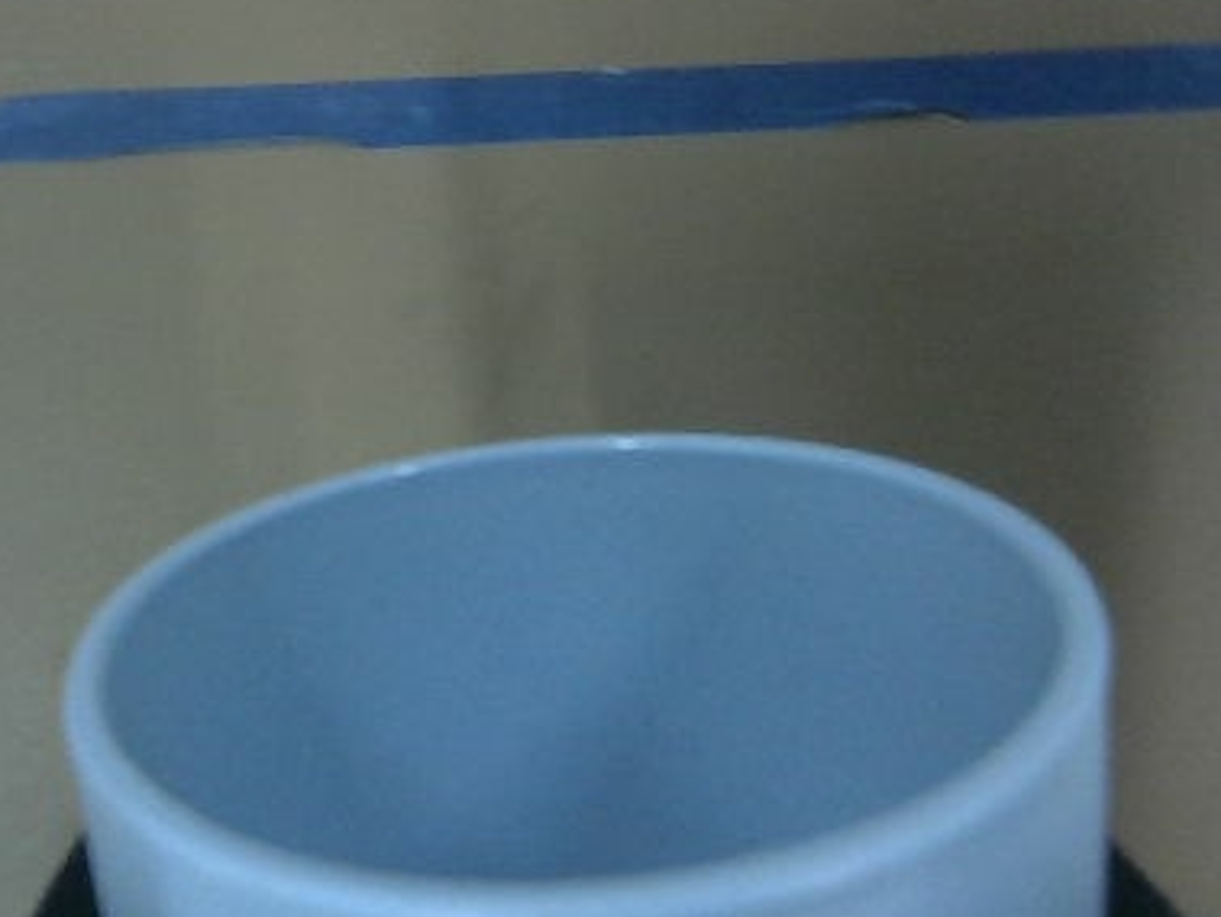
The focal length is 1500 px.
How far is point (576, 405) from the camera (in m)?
0.218
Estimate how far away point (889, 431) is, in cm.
22.1
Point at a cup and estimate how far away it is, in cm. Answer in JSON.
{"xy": [605, 731], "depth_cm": 16.5}
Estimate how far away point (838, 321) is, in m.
0.220
